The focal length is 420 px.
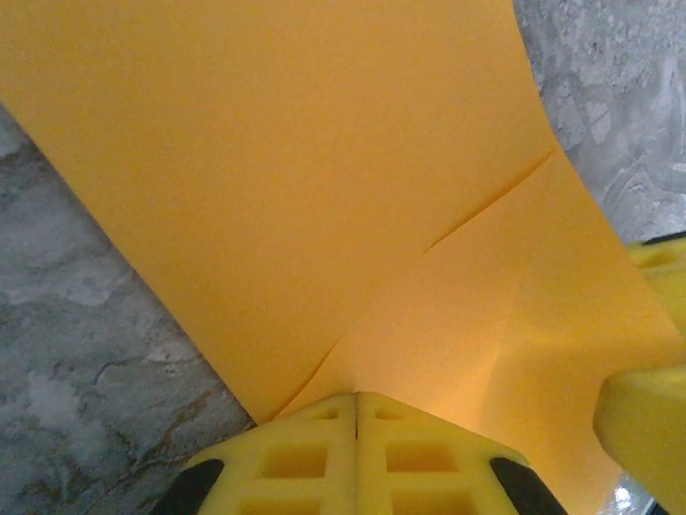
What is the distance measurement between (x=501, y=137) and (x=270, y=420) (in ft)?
0.271

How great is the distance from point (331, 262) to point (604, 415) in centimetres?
6.0

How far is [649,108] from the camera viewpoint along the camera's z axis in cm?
14.6

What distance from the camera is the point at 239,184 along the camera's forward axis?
2.70 inches

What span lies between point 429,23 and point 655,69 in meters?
0.108

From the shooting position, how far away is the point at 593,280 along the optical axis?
0.114 metres

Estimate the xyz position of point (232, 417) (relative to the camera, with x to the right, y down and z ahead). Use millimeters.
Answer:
(-22, 30, 78)

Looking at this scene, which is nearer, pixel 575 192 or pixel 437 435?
pixel 437 435

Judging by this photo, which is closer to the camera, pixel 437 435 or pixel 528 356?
pixel 437 435

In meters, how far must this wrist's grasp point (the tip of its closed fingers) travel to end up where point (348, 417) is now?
0.017

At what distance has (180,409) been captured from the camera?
0.072m

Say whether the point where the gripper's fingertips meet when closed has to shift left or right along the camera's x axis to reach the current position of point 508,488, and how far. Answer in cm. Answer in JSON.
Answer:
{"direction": "right", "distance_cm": 2.0}

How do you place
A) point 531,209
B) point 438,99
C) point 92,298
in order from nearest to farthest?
point 92,298 < point 438,99 < point 531,209

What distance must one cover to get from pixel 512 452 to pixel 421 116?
0.064m

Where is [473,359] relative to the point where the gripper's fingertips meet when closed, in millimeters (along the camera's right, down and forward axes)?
(32, -8, 18)

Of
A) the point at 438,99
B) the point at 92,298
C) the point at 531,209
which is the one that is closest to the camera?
the point at 92,298

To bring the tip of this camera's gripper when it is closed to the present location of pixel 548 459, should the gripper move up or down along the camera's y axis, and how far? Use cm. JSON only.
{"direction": "down", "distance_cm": 2.7}

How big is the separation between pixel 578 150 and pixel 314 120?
0.091 meters

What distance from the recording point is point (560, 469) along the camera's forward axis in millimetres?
130

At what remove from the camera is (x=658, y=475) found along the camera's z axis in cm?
7.1

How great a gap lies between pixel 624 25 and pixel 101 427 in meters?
0.166

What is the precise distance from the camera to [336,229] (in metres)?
0.081

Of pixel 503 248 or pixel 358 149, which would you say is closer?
pixel 358 149

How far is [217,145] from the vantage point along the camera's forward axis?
0.065 metres

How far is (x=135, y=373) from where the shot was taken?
0.066 m

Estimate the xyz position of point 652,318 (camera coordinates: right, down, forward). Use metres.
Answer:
(0.079, 0.016, 0.109)

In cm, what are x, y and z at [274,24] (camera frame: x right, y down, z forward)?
(-1.2, -3.7, 6.7)
